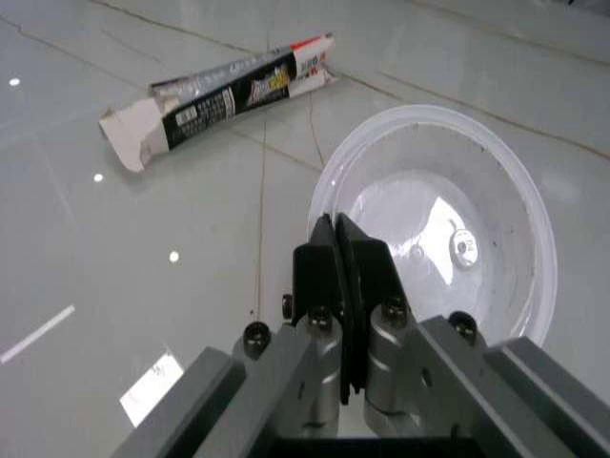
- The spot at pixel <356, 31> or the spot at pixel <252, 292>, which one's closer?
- It's the spot at pixel <252, 292>.
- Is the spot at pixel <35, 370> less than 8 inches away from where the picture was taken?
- Yes.
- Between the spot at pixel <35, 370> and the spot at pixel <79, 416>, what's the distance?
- About 1.2 inches.
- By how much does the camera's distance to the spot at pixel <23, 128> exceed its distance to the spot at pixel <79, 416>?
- Just about 4.3 inches.
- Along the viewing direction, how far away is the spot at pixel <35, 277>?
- That's 6.4 inches.
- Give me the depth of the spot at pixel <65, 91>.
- That's 10.6 inches.
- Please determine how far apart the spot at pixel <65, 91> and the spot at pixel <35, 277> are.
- That's roughly 6.6 inches.
